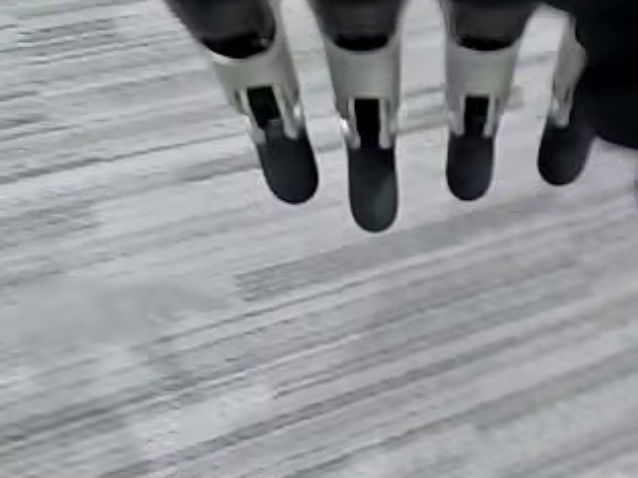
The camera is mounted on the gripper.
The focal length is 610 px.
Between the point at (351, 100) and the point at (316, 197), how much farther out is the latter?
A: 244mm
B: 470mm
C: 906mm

B

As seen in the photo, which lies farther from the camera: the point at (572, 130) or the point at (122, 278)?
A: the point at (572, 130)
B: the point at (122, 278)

B

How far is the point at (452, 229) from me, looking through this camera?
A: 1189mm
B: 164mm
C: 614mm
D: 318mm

C

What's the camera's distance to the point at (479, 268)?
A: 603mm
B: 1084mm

A

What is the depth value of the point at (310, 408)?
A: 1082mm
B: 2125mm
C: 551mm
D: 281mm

C

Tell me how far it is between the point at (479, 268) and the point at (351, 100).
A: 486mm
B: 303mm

A

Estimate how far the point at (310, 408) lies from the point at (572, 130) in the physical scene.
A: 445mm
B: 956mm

A

